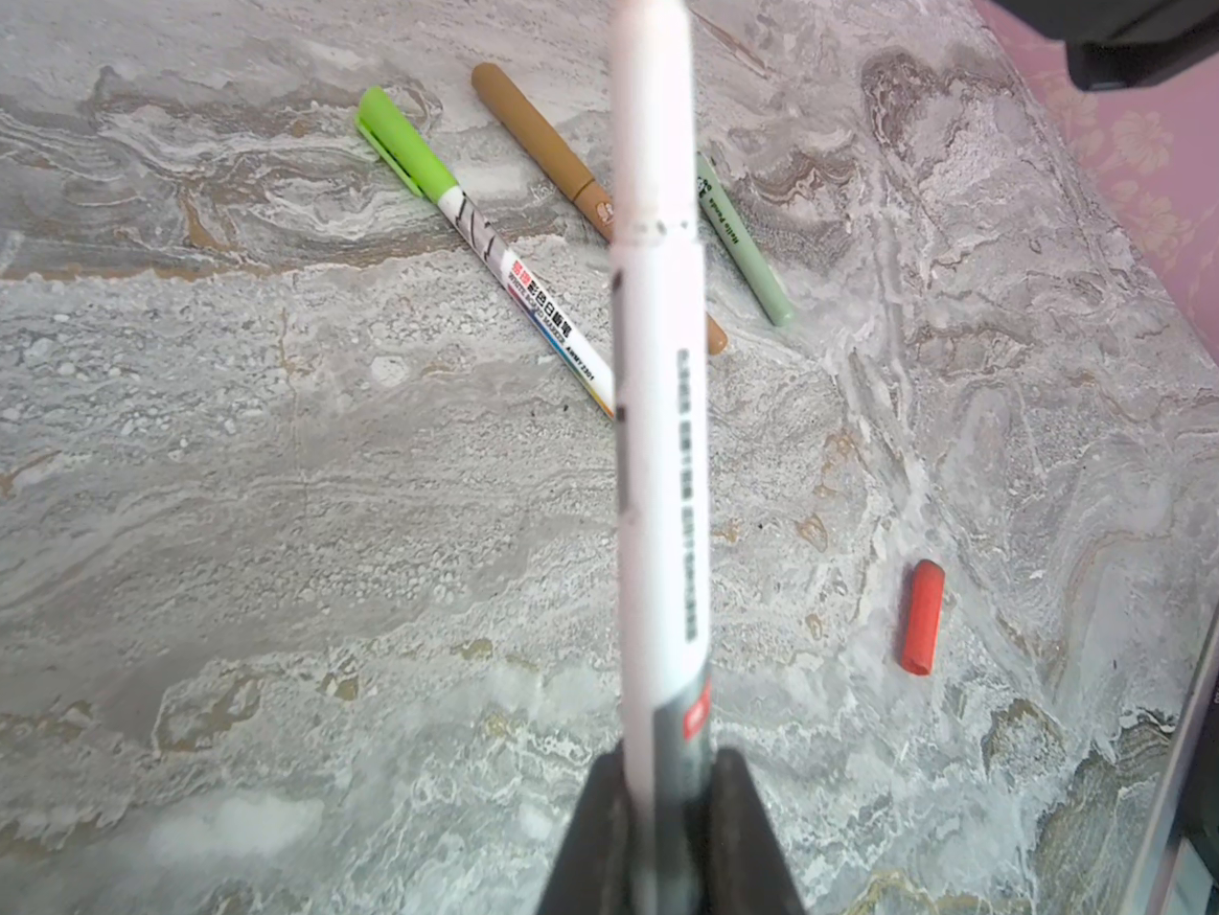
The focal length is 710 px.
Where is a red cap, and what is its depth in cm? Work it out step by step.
Position in the image: (923, 617)
Endpoints: (915, 674), (928, 559)
Size in pixels = √((928 − 915)² + (674 − 559)²) = 116 px
Physical size ≈ 4.3 cm
Distance from the camera = focal length × physical size ÷ size in pixels = 710 × 4.3 ÷ 116 = 26.3 cm
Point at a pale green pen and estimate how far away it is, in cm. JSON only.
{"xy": [745, 251], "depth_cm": 30.9}
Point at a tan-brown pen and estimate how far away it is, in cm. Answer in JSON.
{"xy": [542, 141], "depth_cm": 27.1}
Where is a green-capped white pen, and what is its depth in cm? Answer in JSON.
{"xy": [479, 246], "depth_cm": 24.2}
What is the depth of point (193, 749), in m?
0.161
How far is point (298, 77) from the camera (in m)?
0.240
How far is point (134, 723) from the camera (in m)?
0.158
